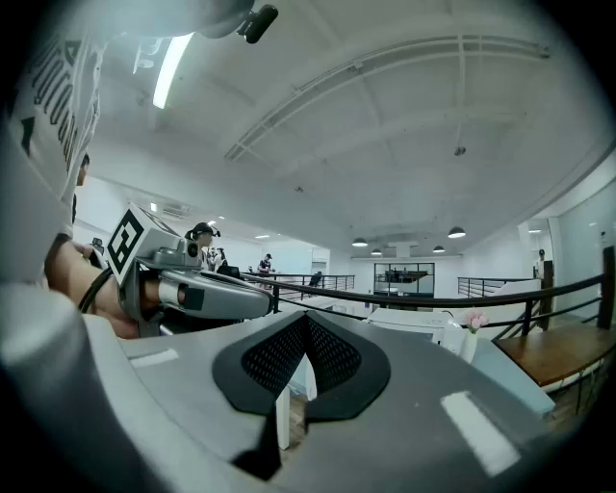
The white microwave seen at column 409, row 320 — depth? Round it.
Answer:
56 cm
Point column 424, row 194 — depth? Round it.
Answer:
351 cm
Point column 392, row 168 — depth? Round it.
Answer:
296 cm
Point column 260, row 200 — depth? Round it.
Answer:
347 cm
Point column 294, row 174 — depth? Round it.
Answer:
362 cm
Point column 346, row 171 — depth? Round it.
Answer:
338 cm
